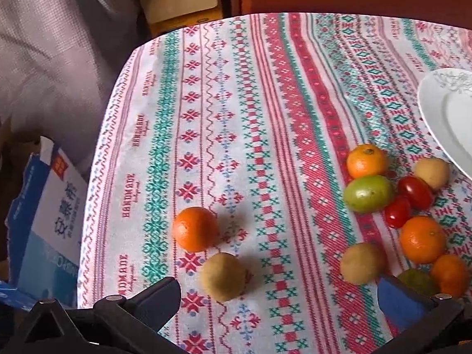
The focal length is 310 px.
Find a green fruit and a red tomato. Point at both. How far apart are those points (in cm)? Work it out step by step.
Green fruit: at (368, 193), depth ≈ 20.9 cm
Red tomato: at (412, 187), depth ≈ 22.2 cm
Difference in the image plane ≈ 4.0 cm
Depth difference = 22.2 - 20.9 = 1.3 cm
Straight-line distance = sqrt(difference in the image plane^2 + depth difference^2) = sqrt(4.0^2 + 1.3^2) = 4.2 cm
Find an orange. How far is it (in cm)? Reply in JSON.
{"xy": [421, 236], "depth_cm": 19.4}
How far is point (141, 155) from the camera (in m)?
0.250
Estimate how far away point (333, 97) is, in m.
0.293
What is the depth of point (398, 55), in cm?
34.1
